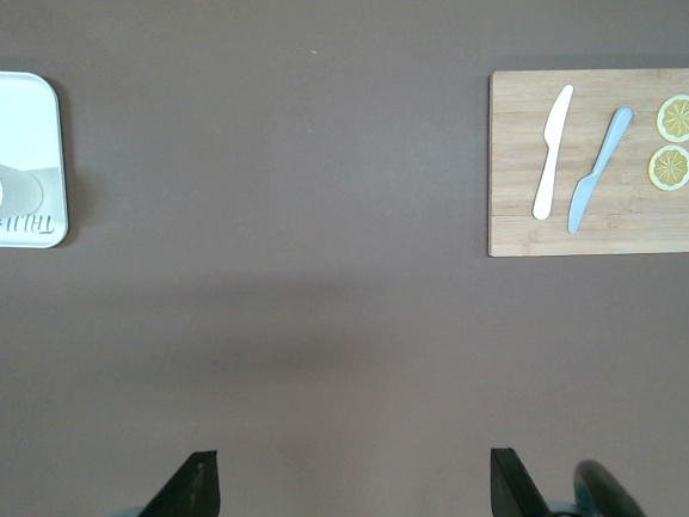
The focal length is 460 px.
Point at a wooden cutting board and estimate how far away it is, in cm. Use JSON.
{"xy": [629, 217], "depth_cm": 62.6}
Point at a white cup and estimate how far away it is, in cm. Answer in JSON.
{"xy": [19, 188], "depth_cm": 60.2}
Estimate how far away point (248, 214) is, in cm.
62.2
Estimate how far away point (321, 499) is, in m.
0.689
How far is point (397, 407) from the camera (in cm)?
67.0
